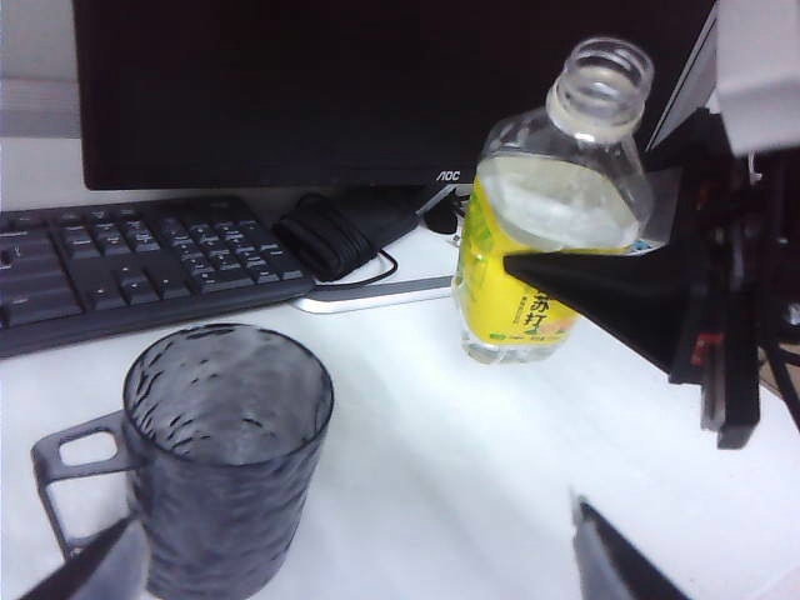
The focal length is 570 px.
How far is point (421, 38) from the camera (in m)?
0.39
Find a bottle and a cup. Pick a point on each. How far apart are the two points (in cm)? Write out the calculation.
Bottle: at (559, 186), depth ≈ 21.6 cm
Cup: at (220, 425), depth ≈ 22.7 cm
Difference in the image plane ≈ 16.2 cm
Depth difference = 22.7 - 21.6 = 1.1 cm
Straight-line distance = √(difference in the image plane² + depth difference²) = √(16.2² + 1.1²) = 16.2 cm
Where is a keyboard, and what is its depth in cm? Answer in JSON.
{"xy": [88, 271], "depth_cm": 35.5}
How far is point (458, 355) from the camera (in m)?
0.43
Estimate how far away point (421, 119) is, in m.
0.43
